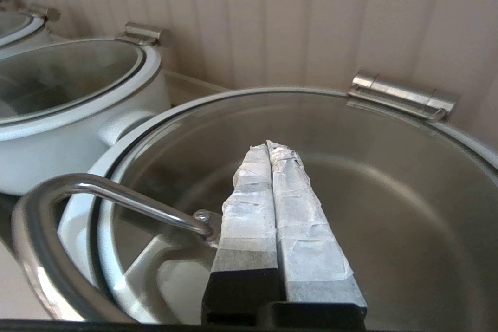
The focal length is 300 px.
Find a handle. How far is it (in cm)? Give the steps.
Location: (119, 126)
Endpoints: (100, 139), (143, 109)
Size in pixels = √((143 - 100)² + (139 - 109)²) = 52 px
Physical size ≈ 6.8 cm
Distance from the camera = focal length · physical size / size in pixels = 300 · 6.8 / 52 = 39.2 cm
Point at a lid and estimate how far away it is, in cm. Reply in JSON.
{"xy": [47, 79], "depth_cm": 53.3}
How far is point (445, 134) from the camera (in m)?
0.284
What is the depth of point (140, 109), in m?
0.425
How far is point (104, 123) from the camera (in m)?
0.388
